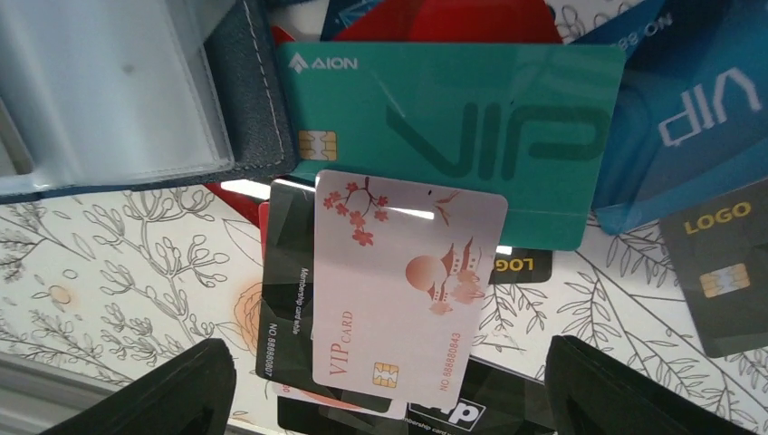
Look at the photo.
With y growing downward, would a filter keeping objects whose y is greater than the y of the red card at (404, 20) keep the black VIP card at (715, 233)?
yes
After a horizontal flip of this frame, like a selfie preview, where would the black VIP card at (715, 233) appear: left or right?
left
If the image were displayed upside down on a monitor, which of the black VIP card at (715, 233) or the red card at (404, 20) would a viewer see further down the screen?
the red card
If x increases rightward in the image, is the image x of the black VIP card at (715, 233) minus the image x of the red card at (404, 20) negative or positive?
positive
